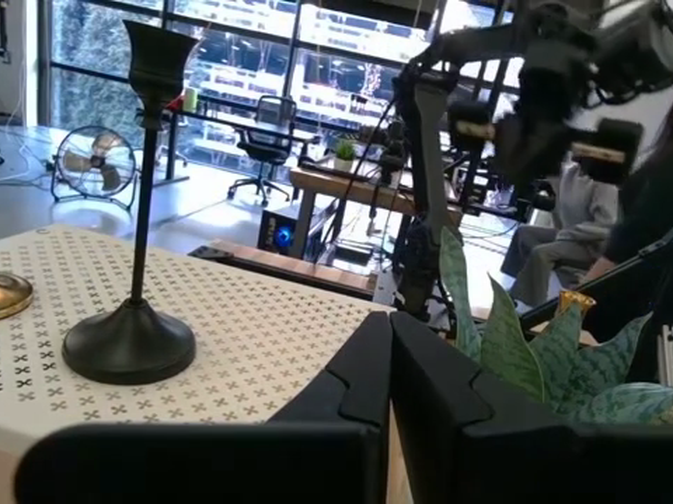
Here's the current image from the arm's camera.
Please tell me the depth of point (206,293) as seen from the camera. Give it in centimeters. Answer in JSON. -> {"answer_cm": 33.6}
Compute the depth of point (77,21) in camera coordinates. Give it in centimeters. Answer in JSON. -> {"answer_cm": 457.3}
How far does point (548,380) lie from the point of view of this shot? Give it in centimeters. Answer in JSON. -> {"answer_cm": 25.1}
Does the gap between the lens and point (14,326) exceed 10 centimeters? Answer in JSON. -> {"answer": true}
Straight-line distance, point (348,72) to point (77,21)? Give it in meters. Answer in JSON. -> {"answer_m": 2.799}
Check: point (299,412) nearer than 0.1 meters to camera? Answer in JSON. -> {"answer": true}
